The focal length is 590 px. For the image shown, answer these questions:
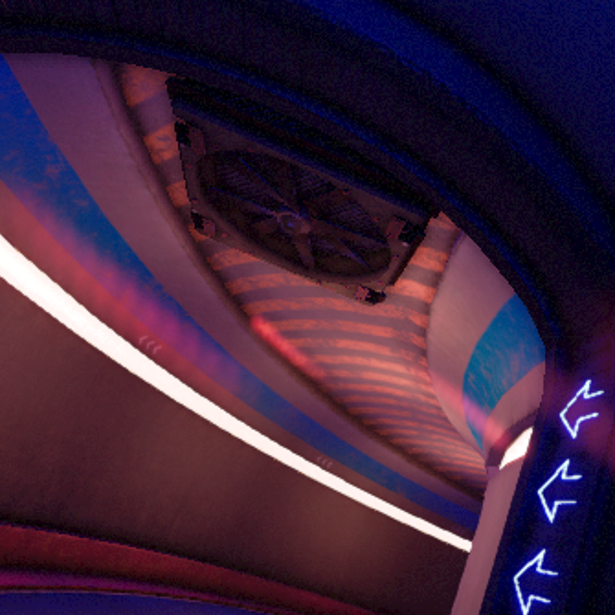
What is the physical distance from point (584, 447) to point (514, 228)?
13.3 ft

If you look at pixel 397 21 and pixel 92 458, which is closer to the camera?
pixel 397 21

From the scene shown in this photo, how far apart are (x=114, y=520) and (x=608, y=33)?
24004 millimetres

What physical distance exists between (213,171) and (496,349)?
322 inches

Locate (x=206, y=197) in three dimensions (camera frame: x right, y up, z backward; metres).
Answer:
(-2.44, 2.65, -15.42)

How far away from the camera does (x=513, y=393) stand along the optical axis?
44.3 ft

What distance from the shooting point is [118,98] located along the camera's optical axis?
13.6 meters

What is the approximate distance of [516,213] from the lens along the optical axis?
33.2 ft

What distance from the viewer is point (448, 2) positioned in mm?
8917

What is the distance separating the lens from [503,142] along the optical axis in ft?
29.4

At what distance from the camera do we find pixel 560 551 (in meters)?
7.73

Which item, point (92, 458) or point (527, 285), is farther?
point (92, 458)

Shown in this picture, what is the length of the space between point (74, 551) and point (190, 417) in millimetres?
7552

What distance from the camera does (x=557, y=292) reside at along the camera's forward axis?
1022 cm

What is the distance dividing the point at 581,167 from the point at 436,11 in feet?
10.4

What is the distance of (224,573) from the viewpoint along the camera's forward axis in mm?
30012

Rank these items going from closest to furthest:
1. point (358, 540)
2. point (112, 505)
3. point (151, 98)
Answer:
1. point (151, 98)
2. point (112, 505)
3. point (358, 540)

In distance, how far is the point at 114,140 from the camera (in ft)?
47.6

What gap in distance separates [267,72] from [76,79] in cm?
413

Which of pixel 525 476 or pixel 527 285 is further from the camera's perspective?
pixel 527 285

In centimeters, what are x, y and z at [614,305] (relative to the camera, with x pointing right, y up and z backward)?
(464, 0, -851)

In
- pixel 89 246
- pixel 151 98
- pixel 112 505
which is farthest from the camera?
pixel 112 505

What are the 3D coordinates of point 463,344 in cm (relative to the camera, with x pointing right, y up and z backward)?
(429, -106, -1562)
